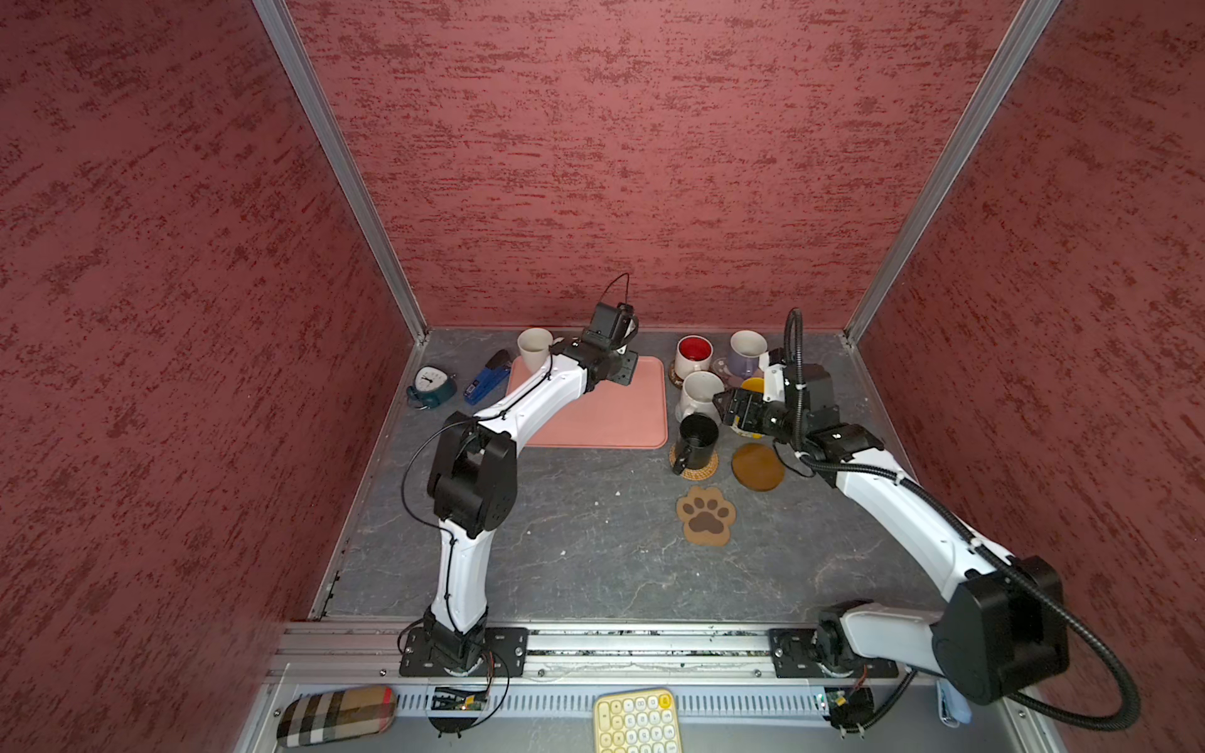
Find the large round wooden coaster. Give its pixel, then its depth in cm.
(757, 467), 97.8 cm
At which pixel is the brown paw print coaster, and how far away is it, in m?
(707, 516), 0.912 m
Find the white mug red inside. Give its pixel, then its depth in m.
(693, 352), 1.087 m
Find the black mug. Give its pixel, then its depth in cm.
(698, 434), 96.5 cm
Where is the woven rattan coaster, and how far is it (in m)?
(703, 473), 0.972 m
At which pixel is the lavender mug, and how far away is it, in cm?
(747, 346), 113.6 cm
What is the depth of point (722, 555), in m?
0.868
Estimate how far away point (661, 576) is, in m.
0.843
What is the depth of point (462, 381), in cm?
112.9
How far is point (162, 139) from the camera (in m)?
0.563
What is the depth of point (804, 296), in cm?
117.9
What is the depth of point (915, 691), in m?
0.734
